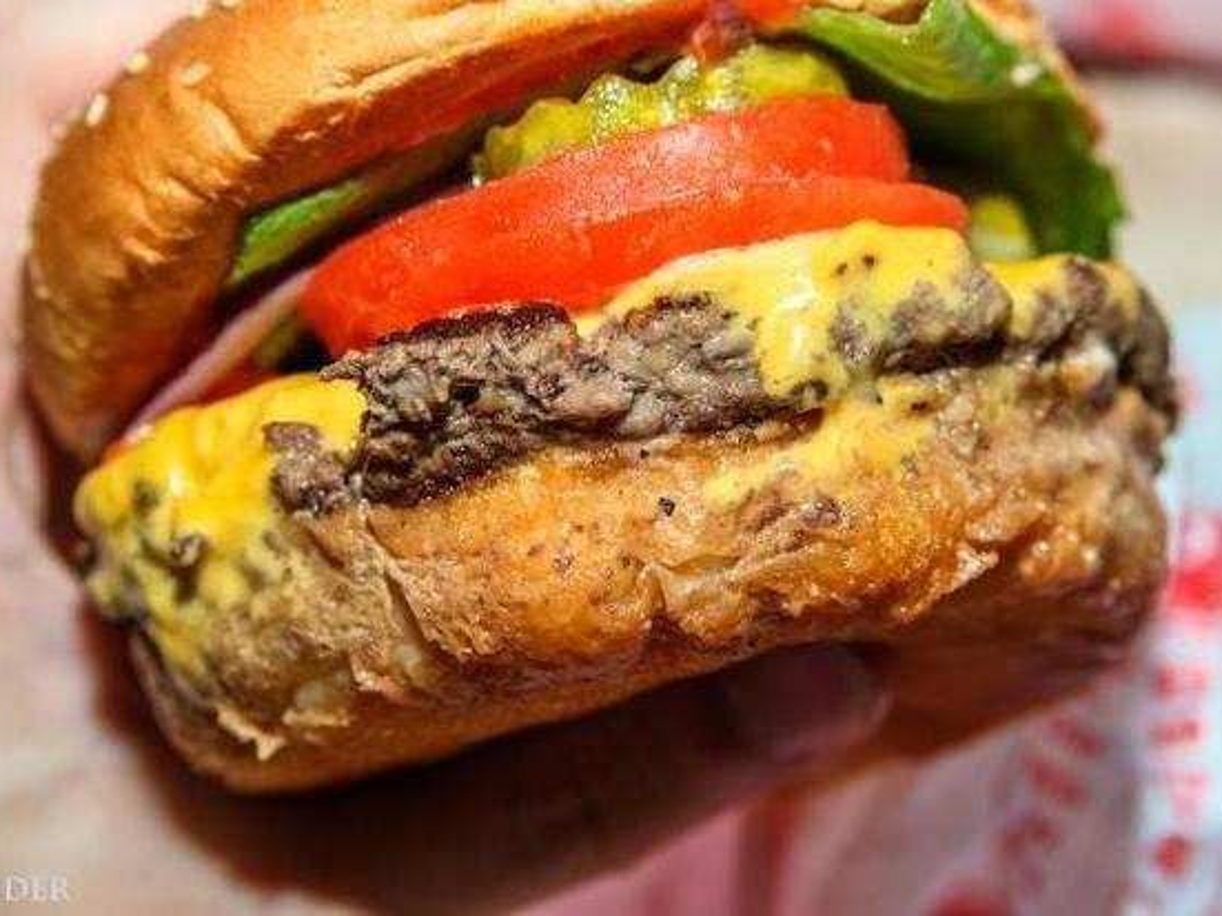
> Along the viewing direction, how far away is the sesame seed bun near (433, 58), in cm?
Depth: 26.2 cm.
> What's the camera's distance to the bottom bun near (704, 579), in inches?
Looks like 10.0 in.
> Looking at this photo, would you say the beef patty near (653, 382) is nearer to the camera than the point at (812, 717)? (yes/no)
yes
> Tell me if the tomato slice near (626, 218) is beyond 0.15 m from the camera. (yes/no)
yes
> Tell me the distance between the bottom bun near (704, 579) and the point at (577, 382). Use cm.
About 2.1 cm apart.
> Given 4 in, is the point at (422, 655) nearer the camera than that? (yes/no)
no
